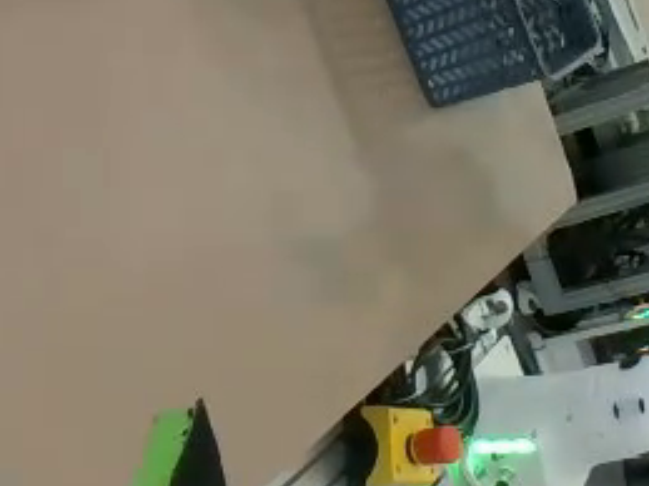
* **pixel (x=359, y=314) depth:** 71 cm.
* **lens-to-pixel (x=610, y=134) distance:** 293 cm.
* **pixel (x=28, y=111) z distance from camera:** 50 cm.
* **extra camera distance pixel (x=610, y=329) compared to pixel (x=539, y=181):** 187 cm.
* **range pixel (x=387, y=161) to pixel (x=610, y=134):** 234 cm.
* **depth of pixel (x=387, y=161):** 79 cm.
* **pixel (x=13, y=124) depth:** 49 cm.
